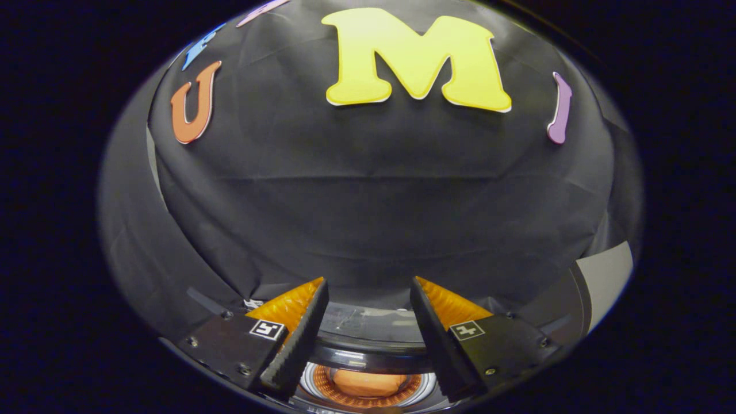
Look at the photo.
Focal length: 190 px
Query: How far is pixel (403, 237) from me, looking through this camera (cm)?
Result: 40.5
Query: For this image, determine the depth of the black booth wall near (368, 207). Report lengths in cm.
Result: 36.9
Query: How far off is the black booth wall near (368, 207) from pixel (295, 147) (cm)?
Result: 19.6
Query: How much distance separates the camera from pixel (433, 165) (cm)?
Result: 30.7
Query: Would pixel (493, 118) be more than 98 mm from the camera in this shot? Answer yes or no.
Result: Yes
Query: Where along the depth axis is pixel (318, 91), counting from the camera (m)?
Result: 0.239
